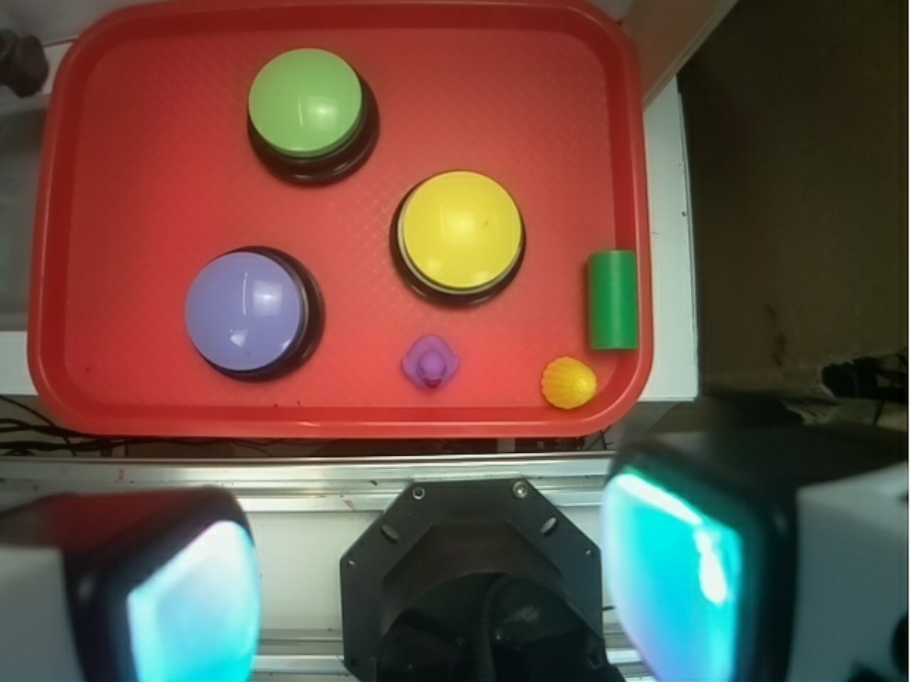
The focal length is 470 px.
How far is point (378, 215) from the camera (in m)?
0.312
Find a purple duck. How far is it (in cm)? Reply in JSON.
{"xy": [430, 363], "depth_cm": 28.5}
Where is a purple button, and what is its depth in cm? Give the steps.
Position in the image: (245, 311)
Edge pixels: (248, 250), (248, 377)
Size in the image = 377 - 250 = 127 px
Real size: about 7.6 cm
Depth = focal length * real size / size in the image = 470 * 7.6 / 127 = 28.1 cm
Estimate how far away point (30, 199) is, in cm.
31.1
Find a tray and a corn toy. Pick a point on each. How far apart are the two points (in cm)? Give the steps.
Tray: at (144, 405), depth: about 30.0 cm
Corn toy: at (569, 381), depth: about 29.7 cm
Offset in the image plane: about 27.7 cm
Depth offset = 30.0 - 29.7 = 0.3 cm
Straight-line distance = sqrt(offset in the image plane^2 + depth offset^2) = sqrt(27.7^2 + 0.3^2) = 27.7 cm
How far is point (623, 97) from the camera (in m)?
0.310
